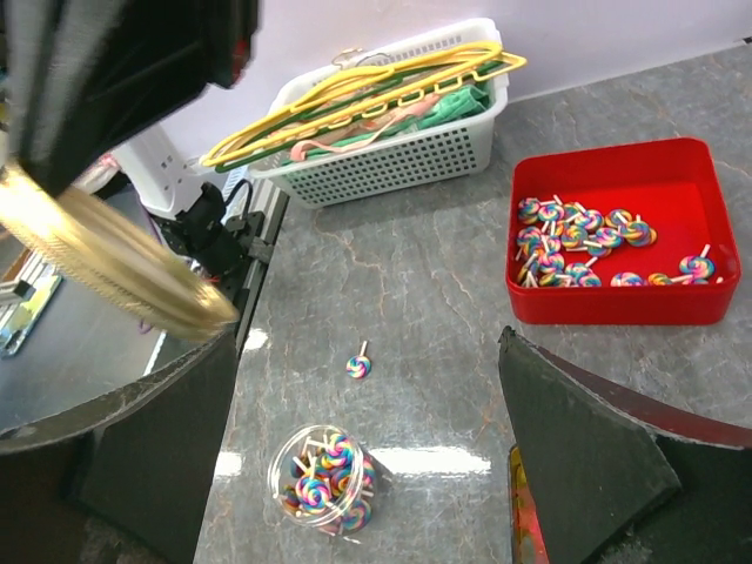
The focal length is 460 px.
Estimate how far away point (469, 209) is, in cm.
58.2
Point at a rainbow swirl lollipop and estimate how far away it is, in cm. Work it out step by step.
Position in the image: (356, 519)
Edge pixels: (346, 532), (367, 503)
Apparent span = sqrt((367 - 346)^2 + (532 - 503)^2) = 36 px
Physical span ≈ 3.0 cm
Distance = focal length * physical span / apparent span = 460 * 3.0 / 36 = 38.3 cm
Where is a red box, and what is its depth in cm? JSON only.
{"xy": [664, 181], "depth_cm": 49.6}
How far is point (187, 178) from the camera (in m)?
0.541
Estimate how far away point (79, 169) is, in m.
0.162
